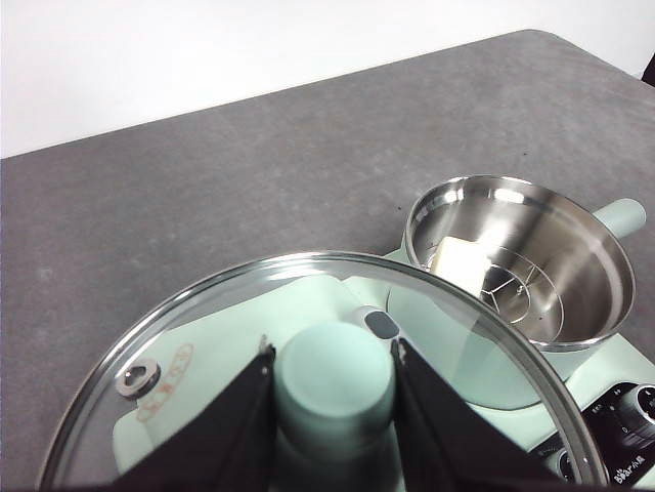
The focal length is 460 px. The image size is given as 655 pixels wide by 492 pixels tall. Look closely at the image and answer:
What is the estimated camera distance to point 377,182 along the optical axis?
575mm

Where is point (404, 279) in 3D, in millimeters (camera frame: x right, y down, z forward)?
(28, 13, 185)

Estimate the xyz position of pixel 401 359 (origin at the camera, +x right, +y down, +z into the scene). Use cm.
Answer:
(1.7, 2.8, 11.7)

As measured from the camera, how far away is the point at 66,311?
0.423 meters

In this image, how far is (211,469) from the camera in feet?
0.257

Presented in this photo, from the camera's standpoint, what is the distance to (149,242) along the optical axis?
48.6 cm

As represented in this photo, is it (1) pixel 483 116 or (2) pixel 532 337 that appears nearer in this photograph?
(2) pixel 532 337

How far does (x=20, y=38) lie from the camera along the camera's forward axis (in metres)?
0.483

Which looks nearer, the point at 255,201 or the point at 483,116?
the point at 255,201

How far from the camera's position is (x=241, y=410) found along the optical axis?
95 millimetres

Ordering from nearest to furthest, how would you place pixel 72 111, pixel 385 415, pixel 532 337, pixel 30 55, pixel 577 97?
pixel 385 415
pixel 532 337
pixel 30 55
pixel 72 111
pixel 577 97

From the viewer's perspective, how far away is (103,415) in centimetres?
15.0

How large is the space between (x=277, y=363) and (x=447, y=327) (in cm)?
9.4

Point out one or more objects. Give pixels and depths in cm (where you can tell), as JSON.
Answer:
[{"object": "glass lid", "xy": [205, 338]}, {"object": "smooth off-white bun", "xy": [463, 260], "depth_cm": 34.8}]

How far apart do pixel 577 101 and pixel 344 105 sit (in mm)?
376

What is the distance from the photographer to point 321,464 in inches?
4.18

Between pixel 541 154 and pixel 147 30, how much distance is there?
1.731 ft

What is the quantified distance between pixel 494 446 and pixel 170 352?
11.8 centimetres
